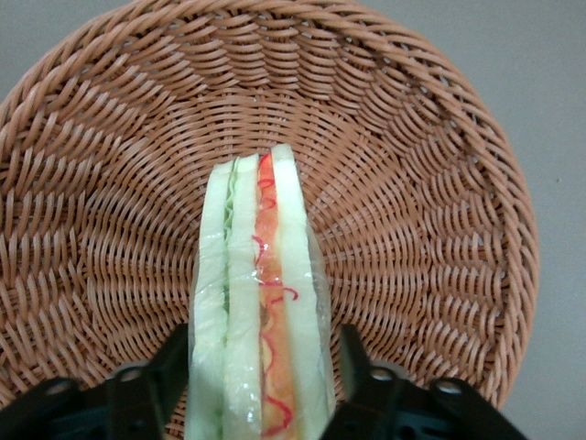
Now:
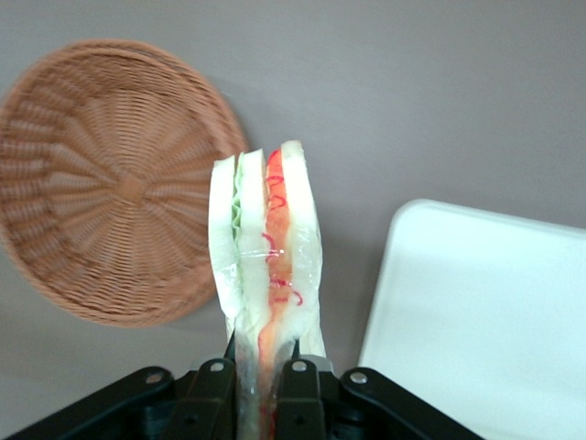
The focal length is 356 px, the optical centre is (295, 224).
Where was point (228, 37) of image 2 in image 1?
[505, 79]
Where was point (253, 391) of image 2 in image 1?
moved
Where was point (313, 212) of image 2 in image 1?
moved
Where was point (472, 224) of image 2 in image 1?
out of view
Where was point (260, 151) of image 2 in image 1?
moved
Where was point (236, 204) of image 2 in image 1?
moved
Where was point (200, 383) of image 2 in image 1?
on the gripper
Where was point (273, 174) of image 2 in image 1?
moved
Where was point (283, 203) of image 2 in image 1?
moved
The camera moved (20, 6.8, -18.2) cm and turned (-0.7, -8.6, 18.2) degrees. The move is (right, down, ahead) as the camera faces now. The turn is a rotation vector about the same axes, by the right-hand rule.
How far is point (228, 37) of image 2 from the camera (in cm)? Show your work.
Same point in image 1: (505, 79)
Lens distortion: small
With the camera's turn undone = (505, 79) rotated by (0.7, 8.6, -18.2) degrees = (520, -14)
Disparity in x = 520 - 228 = 292 px
Pixels from centre = 520 - 295 = 225 px
Depth = (focal length × move right - pixels from centre × move ahead) / disparity = (356 × 20 - 225 × (-18.2)) / 292 = (7120 - (-4095)) / 292 = 11215 / 292 = 38.4 cm
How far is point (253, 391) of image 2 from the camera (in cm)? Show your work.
Same point in image 1: it moved, so can't triangulate
Estimated depth ≈ 11.9 cm
